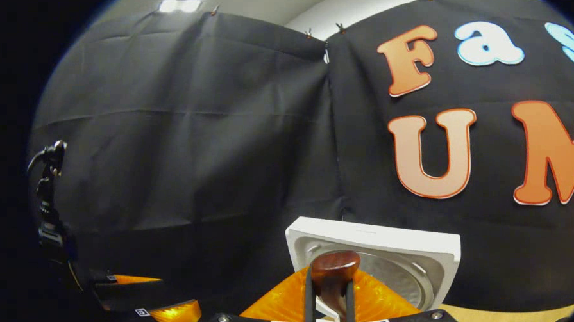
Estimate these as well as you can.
Measure how far the spot at [324, 63] and the spot at [256, 225] are from each other. Measure in inches. Approximately 38.5 inches
What distance separates the spot at [324, 63] from the camera? Measure in inches. Approximately 40.1 inches
Find the distance between the spot at [465, 169] and the spot at [174, 83]. Measure in inches. Approximately 39.1 inches
Is the distance from the camera to the spot at [465, 169] smaller than the distance from the camera to the spot at [255, 209]? Yes
